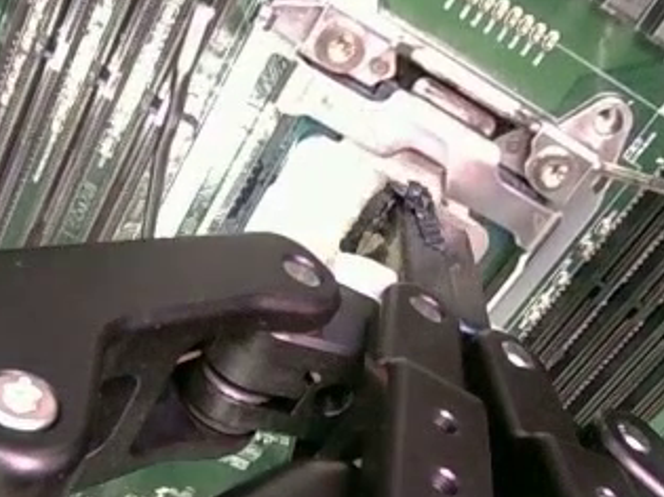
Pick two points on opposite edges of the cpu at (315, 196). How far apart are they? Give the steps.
True size ≈ 1.7 cm
Edge pixels: (279, 175), (355, 220)
Apparent size = √((355 - 279)² + (220 - 175)²) = 88 px
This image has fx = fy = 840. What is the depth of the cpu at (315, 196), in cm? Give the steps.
Depth = focal length · true size / apparent size = 840 · 1.7 / 88 = 16.2 cm
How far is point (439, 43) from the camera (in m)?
0.15
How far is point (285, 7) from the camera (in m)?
0.15
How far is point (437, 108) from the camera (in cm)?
15.5
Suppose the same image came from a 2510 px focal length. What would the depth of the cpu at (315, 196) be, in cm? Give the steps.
Depth = focal length · true size / apparent size = 2510 · 1.7 / 88 = 48.5 cm
